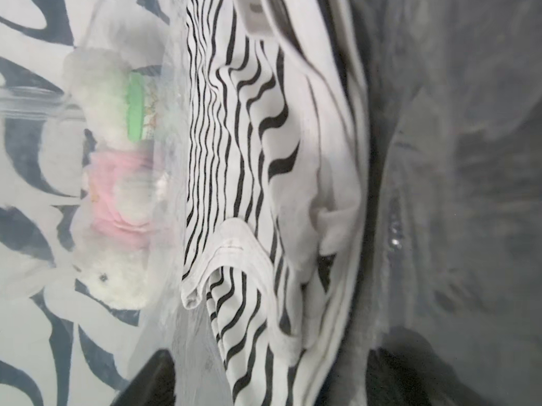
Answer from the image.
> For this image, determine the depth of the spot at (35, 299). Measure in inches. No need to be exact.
21 inches
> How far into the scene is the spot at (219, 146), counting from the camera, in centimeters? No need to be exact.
18 centimeters
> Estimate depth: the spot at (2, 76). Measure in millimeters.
490 millimeters
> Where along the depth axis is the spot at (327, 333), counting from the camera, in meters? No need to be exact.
0.11 meters
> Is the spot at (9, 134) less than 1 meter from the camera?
Yep
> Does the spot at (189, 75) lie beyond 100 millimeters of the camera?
Yep
